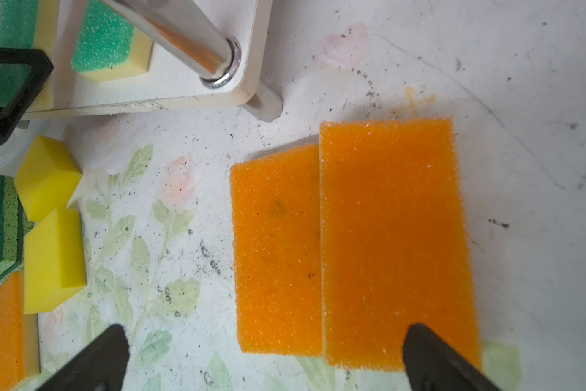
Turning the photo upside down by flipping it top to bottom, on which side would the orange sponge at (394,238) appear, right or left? right
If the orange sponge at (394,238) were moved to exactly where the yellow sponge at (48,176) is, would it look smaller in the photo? yes
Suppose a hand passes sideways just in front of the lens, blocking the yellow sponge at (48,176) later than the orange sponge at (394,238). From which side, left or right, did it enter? right
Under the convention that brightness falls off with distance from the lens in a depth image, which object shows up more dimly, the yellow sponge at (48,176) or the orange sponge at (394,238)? the yellow sponge
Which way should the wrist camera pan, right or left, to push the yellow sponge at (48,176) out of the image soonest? right
